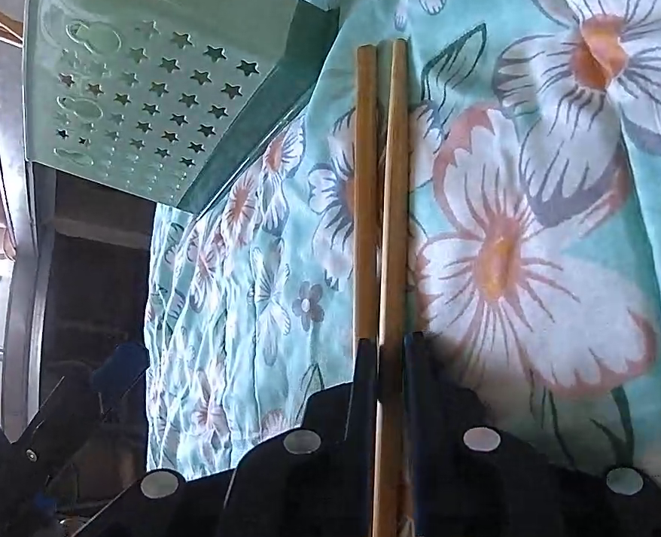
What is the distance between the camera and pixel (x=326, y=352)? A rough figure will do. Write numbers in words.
Six inches

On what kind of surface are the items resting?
The items are resting on a turquoise fabric with a floral print.

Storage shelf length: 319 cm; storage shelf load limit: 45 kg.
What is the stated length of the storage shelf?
The stated length of the storage shelf is 319 cm.

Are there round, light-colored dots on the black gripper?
Yes, there are.

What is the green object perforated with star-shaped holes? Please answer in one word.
Basket

